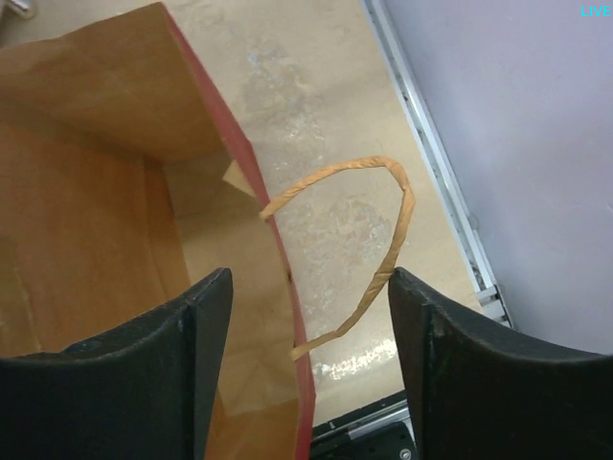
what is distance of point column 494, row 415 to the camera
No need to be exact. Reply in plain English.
0.06 m, roughly.
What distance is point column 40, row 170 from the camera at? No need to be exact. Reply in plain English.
About 0.25 m from the camera.
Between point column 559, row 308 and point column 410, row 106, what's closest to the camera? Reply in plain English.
Point column 559, row 308 is nearer the lens.
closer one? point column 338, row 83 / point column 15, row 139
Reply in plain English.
It looks like point column 15, row 139 is nearer.
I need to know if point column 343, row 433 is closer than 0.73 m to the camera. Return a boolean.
true
